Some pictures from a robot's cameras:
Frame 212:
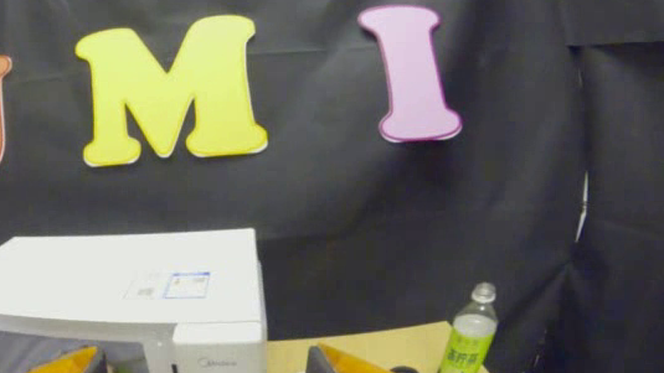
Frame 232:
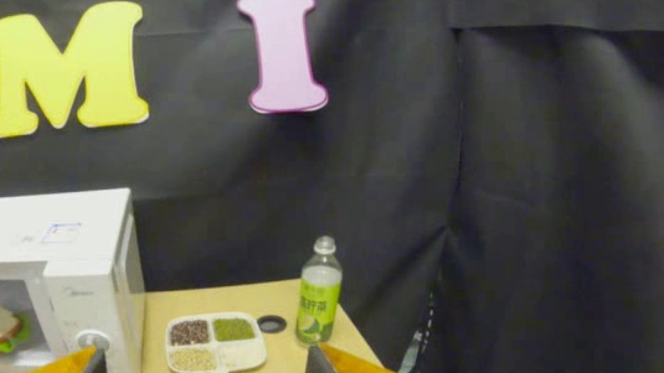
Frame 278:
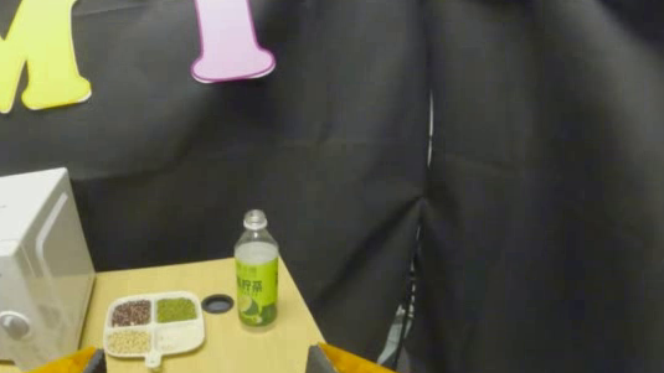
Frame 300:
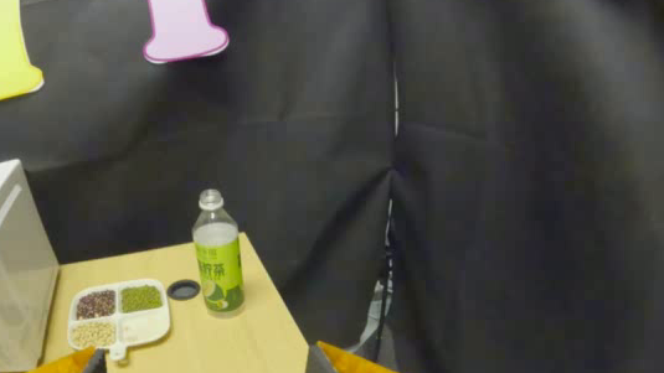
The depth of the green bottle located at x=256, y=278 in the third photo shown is 20 inches.
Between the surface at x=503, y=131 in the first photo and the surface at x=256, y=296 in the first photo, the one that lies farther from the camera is the surface at x=503, y=131 in the first photo.
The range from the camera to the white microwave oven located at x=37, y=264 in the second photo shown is 14 inches.
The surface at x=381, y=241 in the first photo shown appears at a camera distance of 31 inches.
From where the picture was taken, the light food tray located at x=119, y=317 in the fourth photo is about 19 inches away.
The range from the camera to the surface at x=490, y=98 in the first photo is 31 inches.
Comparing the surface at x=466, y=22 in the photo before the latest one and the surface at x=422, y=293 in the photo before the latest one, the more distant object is the surface at x=422, y=293 in the photo before the latest one.
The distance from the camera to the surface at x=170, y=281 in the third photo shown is 26 inches.
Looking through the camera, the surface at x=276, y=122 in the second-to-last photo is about 32 inches away.
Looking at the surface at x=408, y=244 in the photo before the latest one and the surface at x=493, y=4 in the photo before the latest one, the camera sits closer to the surface at x=493, y=4 in the photo before the latest one.
